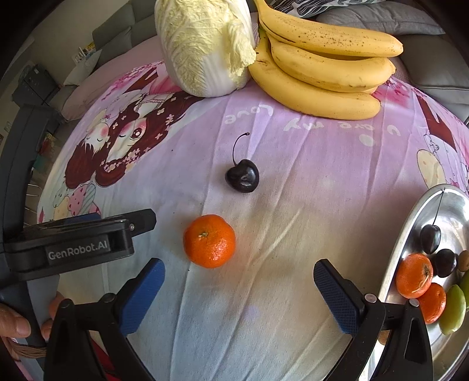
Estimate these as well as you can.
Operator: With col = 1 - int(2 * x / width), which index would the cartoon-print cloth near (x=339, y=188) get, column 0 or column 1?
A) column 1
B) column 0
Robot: B
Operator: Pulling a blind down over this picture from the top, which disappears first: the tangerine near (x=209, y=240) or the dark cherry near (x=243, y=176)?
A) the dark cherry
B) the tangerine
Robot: A
